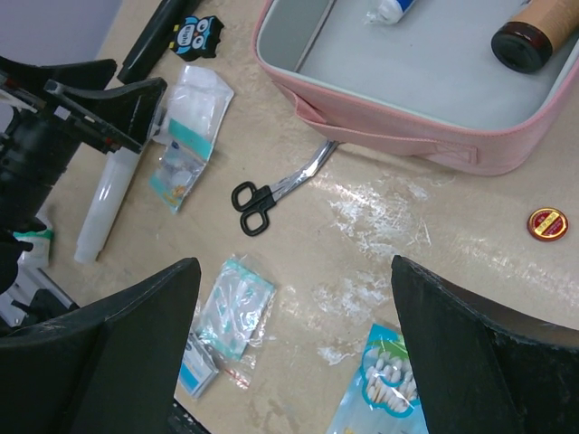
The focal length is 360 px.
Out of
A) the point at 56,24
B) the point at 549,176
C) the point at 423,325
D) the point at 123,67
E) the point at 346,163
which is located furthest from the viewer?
the point at 56,24

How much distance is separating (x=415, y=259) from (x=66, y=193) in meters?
0.515

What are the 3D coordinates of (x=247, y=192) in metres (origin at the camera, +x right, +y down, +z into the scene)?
(-0.055, -0.034, 0.397)

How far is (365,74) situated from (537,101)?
153 mm

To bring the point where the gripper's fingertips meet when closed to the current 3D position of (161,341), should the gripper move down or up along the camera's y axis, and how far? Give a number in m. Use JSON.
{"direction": "down", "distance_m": 0.019}

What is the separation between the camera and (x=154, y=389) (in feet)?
0.337

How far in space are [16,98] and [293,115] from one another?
0.844 feet

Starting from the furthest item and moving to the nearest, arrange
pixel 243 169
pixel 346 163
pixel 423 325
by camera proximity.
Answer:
pixel 243 169 > pixel 346 163 > pixel 423 325

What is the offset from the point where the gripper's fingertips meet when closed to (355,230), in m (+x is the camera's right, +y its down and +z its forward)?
(0.057, -0.011, 0.188)

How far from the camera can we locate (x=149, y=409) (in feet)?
0.328

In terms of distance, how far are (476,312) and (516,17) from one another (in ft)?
0.916

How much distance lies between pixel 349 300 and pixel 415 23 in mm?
273

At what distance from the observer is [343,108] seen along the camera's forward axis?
11.40 inches

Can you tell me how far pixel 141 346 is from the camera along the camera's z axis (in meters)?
0.095

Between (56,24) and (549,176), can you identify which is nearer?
(549,176)

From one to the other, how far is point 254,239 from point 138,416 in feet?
0.957

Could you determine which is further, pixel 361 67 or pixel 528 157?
pixel 361 67

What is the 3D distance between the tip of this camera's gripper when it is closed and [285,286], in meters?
0.214

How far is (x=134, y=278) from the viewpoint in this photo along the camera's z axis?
17.60 inches

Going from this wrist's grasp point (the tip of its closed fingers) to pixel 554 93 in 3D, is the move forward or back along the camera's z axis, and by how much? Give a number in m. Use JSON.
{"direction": "forward", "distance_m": 0.065}

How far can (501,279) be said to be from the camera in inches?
11.05

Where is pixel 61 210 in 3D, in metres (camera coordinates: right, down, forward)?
(-0.359, -0.019, 0.536)

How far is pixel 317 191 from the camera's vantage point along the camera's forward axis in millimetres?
362

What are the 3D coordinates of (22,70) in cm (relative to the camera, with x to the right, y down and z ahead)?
(-27.2, -15.0, 34.9)

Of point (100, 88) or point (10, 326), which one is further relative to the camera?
point (10, 326)

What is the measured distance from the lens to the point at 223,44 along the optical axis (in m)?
0.452

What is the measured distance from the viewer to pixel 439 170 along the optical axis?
0.315 metres
